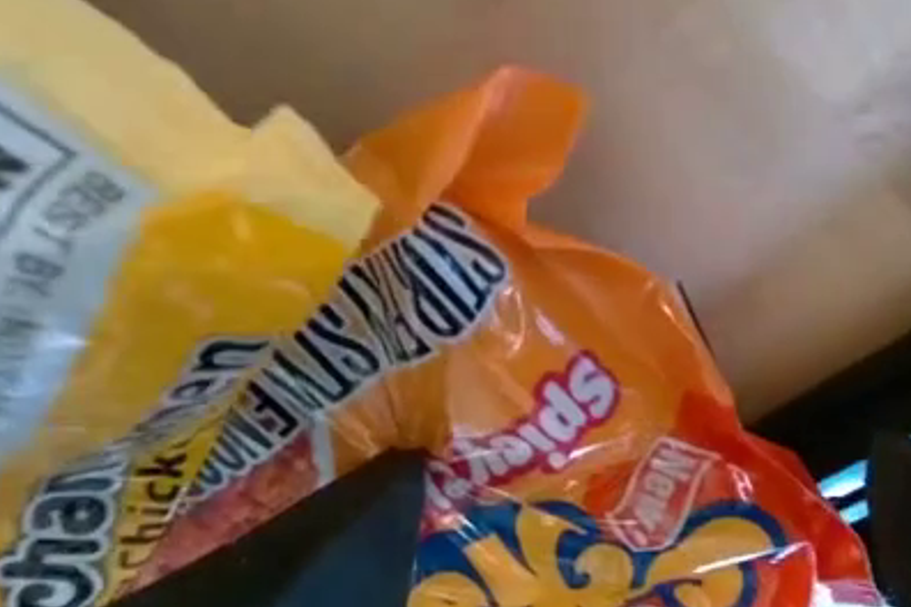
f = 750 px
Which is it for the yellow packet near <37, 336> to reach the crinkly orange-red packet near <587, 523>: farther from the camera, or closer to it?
farther
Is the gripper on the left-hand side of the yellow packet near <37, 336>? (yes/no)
no
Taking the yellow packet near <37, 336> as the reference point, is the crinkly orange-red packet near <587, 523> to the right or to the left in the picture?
right
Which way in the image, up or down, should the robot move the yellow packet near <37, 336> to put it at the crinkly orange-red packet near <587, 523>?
down
